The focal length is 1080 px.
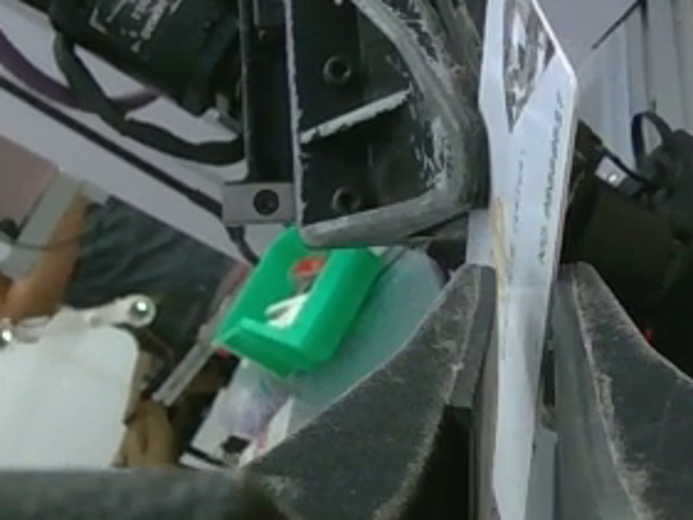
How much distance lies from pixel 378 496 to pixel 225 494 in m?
0.034

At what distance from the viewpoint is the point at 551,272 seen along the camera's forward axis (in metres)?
0.136

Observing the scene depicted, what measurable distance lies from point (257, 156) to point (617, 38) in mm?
553

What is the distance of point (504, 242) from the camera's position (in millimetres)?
162

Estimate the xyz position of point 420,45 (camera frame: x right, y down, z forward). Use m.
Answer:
(0.014, -0.039, 0.193)

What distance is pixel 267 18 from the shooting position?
0.834ft

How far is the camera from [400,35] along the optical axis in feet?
0.642

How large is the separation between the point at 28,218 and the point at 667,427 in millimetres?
1345

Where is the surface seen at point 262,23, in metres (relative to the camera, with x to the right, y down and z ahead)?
(-0.019, -0.056, 0.255)

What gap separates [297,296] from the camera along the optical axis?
948mm

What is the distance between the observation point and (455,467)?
0.300 feet

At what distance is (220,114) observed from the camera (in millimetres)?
339

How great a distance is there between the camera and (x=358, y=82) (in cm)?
24.0

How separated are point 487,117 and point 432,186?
2.2 centimetres

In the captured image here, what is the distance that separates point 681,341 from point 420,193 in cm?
30.8

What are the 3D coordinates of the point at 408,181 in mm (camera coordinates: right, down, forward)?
(13, -16, 219)

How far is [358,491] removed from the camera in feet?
0.241
